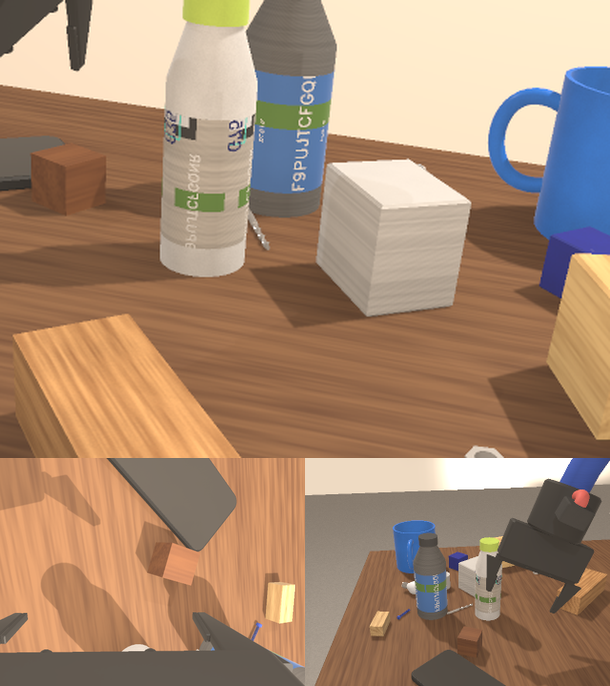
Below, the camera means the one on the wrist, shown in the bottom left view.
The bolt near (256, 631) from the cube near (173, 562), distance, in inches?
Roughly 6.0 inches

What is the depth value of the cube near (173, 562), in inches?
Roughly 7.7 inches

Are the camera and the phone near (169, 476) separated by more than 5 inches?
Yep

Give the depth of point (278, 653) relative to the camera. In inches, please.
Roughly 12.2 inches

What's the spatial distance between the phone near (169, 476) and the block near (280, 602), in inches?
Roughly 7.2 inches

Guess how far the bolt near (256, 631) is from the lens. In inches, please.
Roughly 11.1 inches

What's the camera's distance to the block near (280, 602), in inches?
Roughly 10.8 inches

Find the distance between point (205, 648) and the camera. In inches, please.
Roughly 9.8 inches

